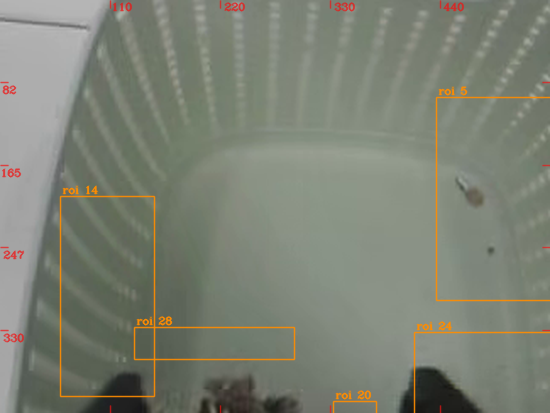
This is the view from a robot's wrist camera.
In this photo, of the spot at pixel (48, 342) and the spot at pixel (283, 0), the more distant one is the spot at pixel (283, 0).
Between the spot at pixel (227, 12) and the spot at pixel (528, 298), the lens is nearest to the spot at pixel (227, 12).
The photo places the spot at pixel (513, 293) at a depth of 0.28 metres.
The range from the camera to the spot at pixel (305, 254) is 0.29 metres.
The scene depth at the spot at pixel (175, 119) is 0.27 metres.
